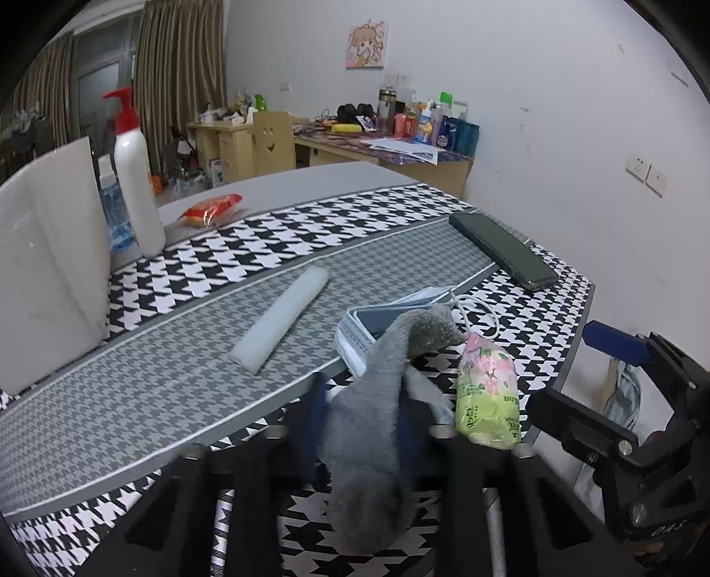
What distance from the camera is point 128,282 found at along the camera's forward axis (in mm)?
209

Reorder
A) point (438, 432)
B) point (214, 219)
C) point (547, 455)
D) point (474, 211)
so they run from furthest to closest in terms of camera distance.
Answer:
point (474, 211), point (214, 219), point (547, 455), point (438, 432)

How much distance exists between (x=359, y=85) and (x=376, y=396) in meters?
1.64

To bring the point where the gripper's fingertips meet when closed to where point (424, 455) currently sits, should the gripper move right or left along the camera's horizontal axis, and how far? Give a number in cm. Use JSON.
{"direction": "right", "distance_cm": 2.0}

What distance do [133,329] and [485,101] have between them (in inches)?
49.02

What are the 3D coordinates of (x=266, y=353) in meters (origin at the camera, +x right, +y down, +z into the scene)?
(-0.059, 0.029, 0.169)

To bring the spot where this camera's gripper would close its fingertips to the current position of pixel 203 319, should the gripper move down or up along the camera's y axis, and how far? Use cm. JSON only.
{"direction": "up", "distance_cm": 2.7}

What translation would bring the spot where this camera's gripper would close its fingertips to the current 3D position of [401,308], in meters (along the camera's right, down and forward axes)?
(0.027, -0.035, 0.037)

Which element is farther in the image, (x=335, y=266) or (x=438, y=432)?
(x=335, y=266)

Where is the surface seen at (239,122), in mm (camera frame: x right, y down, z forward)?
(-789, -1253, 1398)

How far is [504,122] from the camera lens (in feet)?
2.50

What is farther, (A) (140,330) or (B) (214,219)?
(B) (214,219)

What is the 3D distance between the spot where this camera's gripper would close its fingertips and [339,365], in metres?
0.04

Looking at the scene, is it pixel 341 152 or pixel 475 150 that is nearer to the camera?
pixel 341 152

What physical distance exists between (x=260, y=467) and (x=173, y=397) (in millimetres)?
122

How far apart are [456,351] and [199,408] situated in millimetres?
180

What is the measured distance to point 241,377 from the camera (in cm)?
15.9

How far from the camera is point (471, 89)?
2.537ft

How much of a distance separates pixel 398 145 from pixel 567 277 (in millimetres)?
728

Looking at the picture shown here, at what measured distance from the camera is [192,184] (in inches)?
72.13

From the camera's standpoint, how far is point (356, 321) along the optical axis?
0.472 feet

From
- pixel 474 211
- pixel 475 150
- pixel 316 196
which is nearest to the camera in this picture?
pixel 316 196

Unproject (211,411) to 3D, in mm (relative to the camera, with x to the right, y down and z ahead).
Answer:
(-87, 61, 139)

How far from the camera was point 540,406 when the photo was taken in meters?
0.09

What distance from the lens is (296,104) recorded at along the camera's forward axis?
5.165ft

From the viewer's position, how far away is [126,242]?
0.823ft

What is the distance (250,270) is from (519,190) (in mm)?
1059
